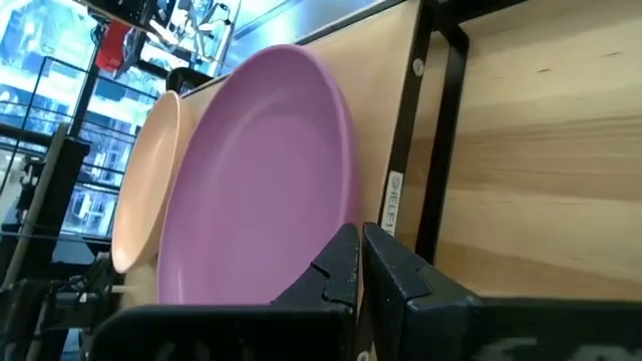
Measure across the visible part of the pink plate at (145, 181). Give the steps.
Real span ≈ 18.4 cm
Edge pixels: (123, 272), (176, 94)
Span in the image = √((176 − 123)² + (272 − 94)²) = 186 px
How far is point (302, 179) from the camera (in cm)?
19.2
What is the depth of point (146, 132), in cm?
40.2
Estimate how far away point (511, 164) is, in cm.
14.7
